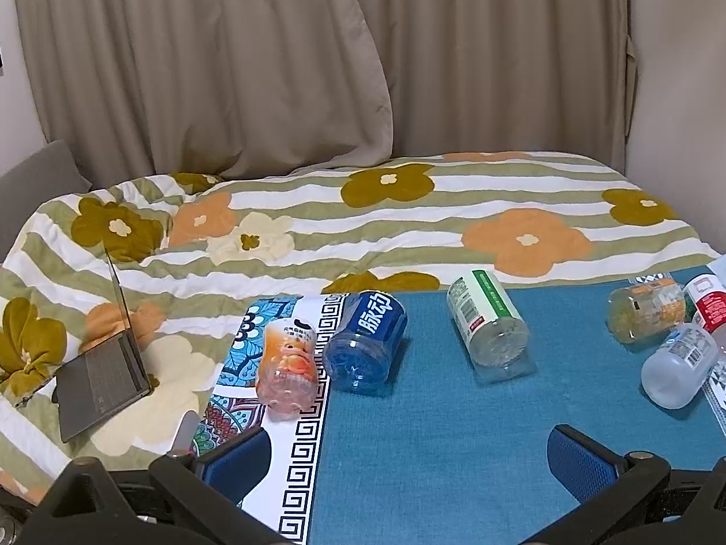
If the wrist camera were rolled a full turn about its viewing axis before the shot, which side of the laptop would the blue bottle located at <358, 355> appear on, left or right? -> right
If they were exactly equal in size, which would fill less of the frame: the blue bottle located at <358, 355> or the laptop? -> the laptop
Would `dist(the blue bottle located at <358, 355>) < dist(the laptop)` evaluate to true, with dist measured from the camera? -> yes
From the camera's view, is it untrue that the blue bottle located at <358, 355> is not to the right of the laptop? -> yes
